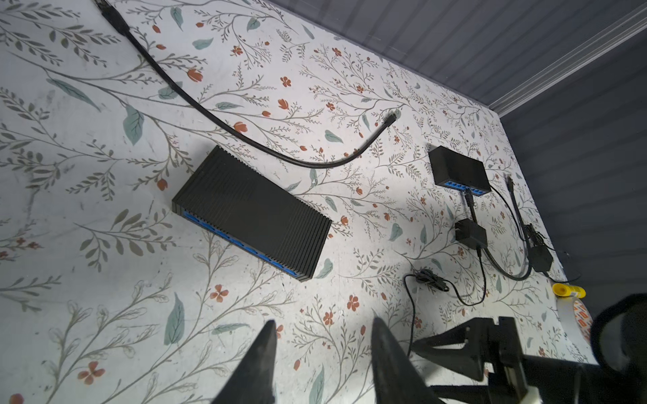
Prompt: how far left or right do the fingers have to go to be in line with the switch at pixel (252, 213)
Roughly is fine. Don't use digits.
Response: left: seven centimetres

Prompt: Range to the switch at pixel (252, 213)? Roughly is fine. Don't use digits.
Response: twenty-two centimetres

